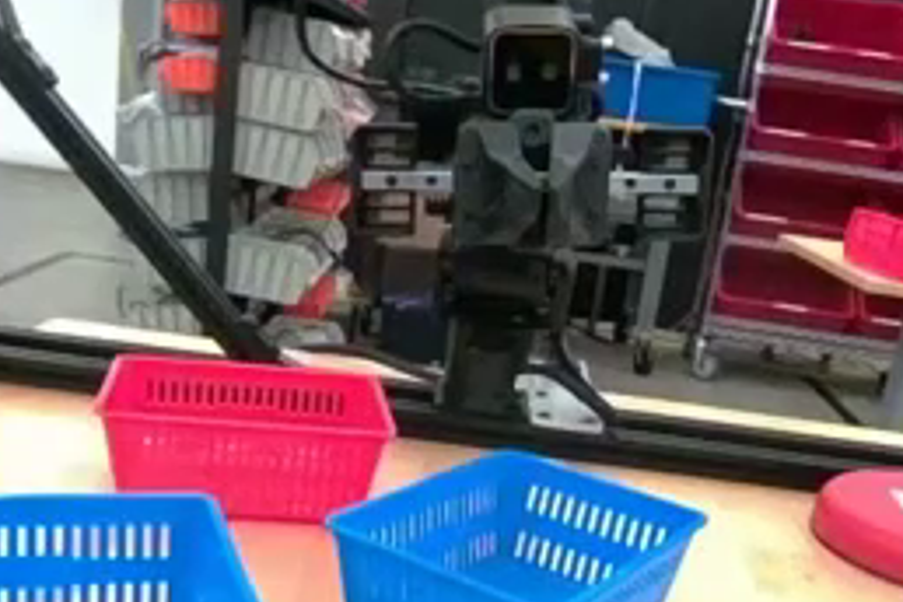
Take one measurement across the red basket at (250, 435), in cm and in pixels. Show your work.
True size ≈ 13.5 cm
Opposite edges: (107, 429), (379, 451)
Apparent size = √((379 - 107)² + (451 - 429)²) = 273 px
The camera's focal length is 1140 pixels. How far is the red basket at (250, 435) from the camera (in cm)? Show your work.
Distance from the camera = focal length · true size / apparent size = 1140 · 13.5 / 273 = 56.4 cm
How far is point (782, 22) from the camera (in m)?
3.782
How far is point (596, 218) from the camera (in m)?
0.565
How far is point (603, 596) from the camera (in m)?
0.452
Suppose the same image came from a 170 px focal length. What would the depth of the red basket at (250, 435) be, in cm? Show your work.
Distance from the camera = focal length · true size / apparent size = 170 · 13.5 / 273 = 8.4 cm
